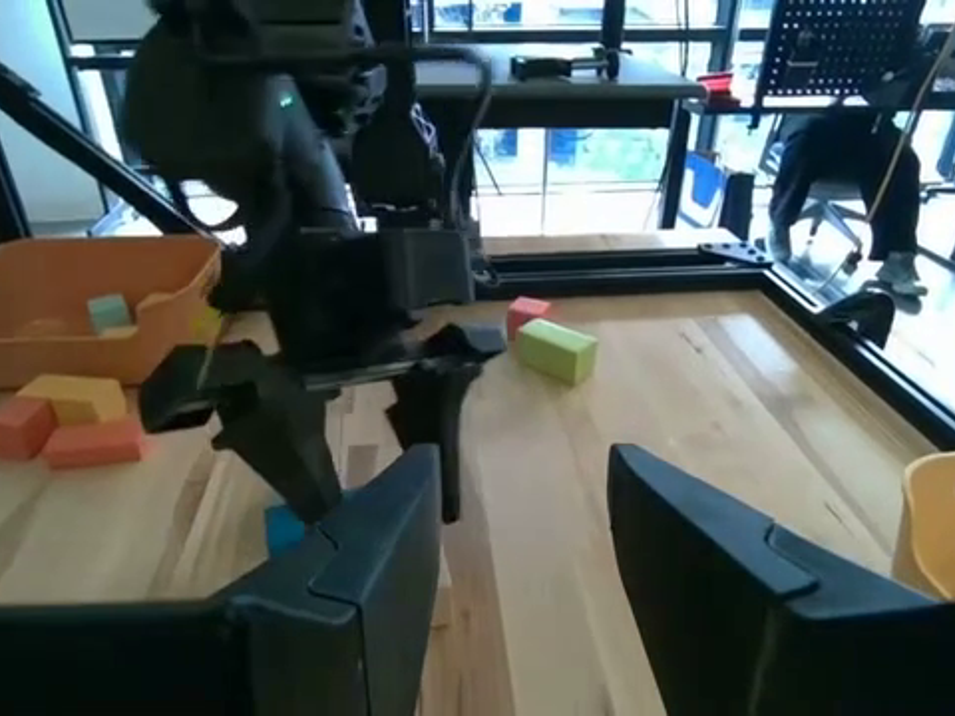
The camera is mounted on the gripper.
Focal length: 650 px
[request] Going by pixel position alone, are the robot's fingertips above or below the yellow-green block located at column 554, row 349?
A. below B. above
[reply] A. below
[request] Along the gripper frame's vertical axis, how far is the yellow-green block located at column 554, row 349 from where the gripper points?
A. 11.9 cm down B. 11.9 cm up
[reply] A. 11.9 cm down
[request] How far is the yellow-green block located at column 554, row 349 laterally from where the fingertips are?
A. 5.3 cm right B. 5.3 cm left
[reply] A. 5.3 cm right
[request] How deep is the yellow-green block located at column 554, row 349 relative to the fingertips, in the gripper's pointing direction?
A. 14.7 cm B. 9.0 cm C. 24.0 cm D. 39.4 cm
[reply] D. 39.4 cm
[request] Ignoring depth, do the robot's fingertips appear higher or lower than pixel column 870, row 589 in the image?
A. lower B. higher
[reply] B. higher
